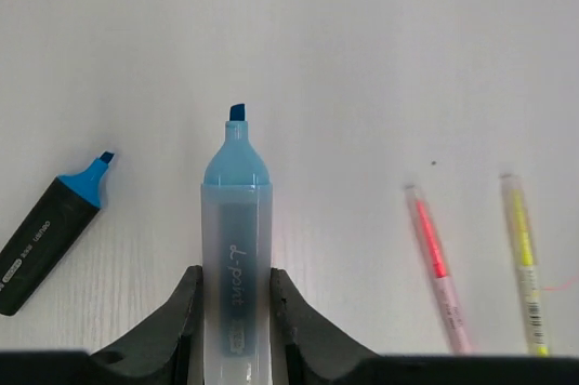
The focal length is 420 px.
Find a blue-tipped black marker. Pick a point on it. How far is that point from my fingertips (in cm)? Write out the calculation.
Where the fingertips would meet: pixel (243, 282), depth ≈ 14.9 cm
Blue-tipped black marker: pixel (65, 210), depth ≈ 21.2 cm
Ahead = object depth - fingertip depth = 21.2 - 14.9 = 6.3 cm
Right of the fingertips ≈ -9.0 cm
Down from the fingertips ≈ -2.8 cm
Total distance = √(ahead² + right² + down²) = √(6.3² + (-9.0)² + (-2.8)²) = 11.3 cm
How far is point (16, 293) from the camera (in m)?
0.21
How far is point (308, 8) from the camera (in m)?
0.24
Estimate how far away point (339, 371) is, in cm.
6.7
